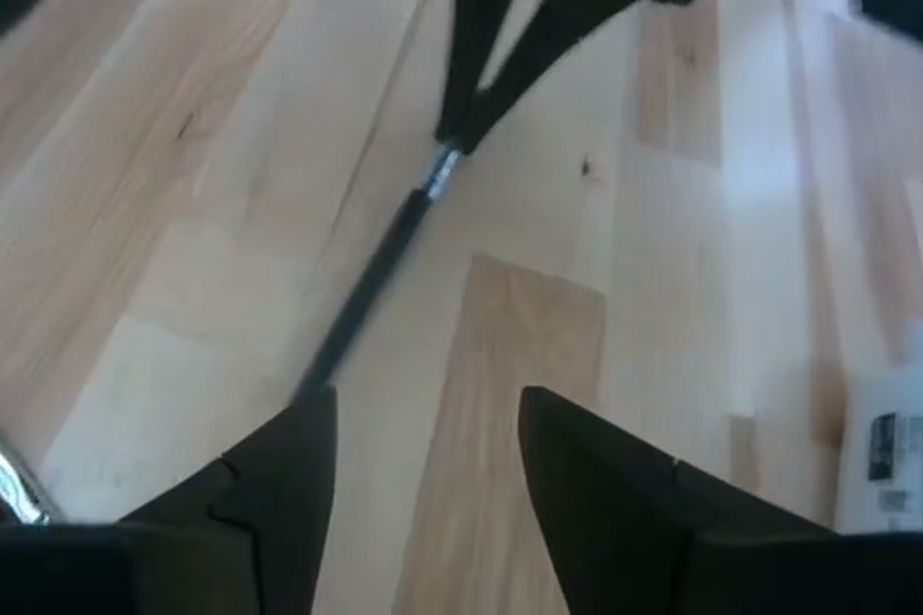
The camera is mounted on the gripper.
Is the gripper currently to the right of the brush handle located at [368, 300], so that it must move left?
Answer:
yes
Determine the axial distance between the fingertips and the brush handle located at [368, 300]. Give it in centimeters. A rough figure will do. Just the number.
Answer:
6
